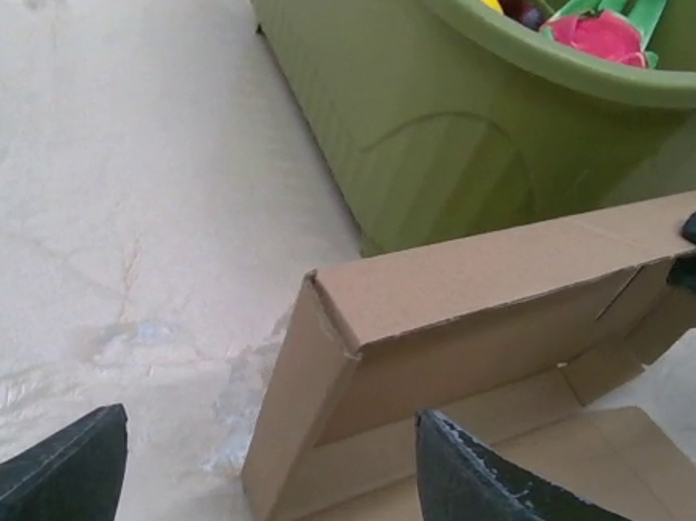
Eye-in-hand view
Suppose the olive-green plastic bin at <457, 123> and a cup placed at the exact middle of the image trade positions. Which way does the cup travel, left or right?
right
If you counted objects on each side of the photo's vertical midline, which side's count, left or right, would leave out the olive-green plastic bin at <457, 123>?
left
